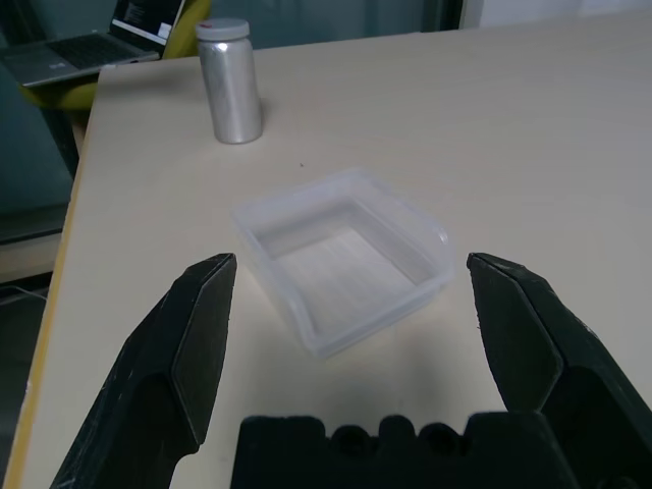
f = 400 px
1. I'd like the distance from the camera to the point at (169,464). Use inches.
around 3.1 in
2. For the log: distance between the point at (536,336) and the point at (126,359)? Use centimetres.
around 8.3 cm
